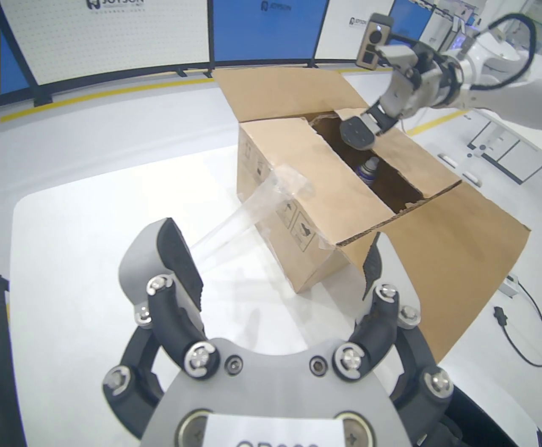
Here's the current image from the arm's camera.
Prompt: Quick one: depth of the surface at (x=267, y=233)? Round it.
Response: Approximately 0.35 m.

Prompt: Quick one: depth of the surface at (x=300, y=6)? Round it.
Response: Approximately 2.02 m.

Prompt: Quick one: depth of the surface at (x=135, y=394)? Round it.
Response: Approximately 0.06 m.

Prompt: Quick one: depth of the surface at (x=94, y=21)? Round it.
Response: Approximately 1.31 m.

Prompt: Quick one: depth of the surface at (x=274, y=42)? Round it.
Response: Approximately 2.16 m.

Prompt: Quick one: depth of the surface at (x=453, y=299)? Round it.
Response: Approximately 0.20 m.

